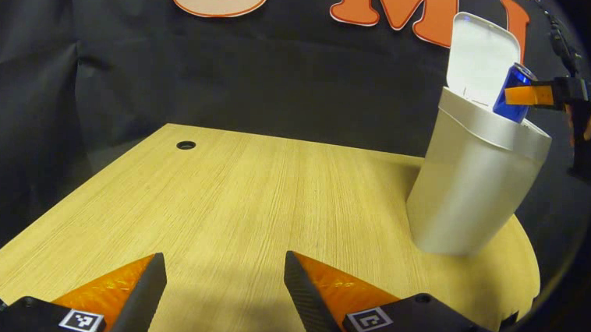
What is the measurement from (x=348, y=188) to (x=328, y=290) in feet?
1.358

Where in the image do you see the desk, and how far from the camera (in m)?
(234, 207), 0.403 m

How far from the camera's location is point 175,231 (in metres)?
0.326

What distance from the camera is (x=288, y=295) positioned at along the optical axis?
27.4 centimetres

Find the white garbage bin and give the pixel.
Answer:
(467, 192)

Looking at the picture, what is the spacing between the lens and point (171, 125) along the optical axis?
658 mm

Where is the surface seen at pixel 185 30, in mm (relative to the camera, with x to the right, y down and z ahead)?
(-253, -390, 496)

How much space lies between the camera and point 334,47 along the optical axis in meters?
0.529

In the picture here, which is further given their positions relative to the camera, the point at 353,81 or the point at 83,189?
the point at 353,81

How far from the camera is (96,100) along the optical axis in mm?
519

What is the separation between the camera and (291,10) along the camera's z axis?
47.5 centimetres

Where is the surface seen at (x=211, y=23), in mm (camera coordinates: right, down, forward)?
(-182, -397, 492)

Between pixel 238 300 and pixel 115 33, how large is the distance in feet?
2.471

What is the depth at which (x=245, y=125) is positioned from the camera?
2.182ft

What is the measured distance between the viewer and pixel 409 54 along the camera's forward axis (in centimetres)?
52.1

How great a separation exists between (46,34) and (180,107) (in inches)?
18.44

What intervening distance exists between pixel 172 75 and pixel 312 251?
23.04 inches

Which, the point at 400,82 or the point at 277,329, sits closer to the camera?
the point at 277,329

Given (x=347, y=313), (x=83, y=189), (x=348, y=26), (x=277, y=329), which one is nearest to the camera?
(x=347, y=313)
